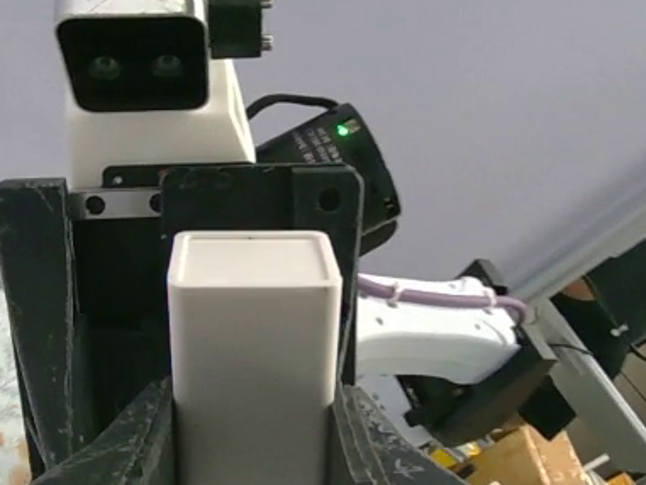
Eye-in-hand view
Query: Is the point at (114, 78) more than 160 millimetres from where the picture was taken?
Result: Yes
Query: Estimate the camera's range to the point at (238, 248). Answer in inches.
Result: 5.0
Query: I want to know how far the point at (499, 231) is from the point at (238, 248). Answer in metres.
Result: 0.772
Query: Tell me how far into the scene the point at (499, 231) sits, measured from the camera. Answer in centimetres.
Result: 86.9
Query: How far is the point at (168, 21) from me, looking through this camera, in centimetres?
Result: 20.2
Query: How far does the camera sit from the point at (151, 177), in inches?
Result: 9.1
